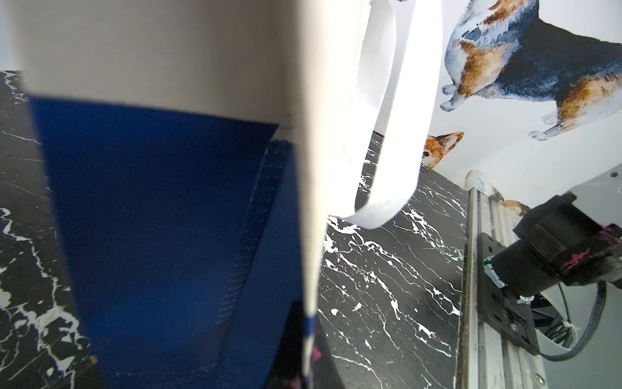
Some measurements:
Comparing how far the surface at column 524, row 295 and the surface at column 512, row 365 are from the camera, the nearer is the surface at column 512, row 365.
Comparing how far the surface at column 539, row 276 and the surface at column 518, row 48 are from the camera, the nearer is the surface at column 539, row 276.
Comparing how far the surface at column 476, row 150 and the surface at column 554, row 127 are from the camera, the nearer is the surface at column 554, row 127.
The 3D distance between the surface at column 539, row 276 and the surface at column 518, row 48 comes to 44 cm.
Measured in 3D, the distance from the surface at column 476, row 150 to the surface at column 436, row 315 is 46 cm.
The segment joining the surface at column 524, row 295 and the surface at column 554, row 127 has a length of 38 cm.
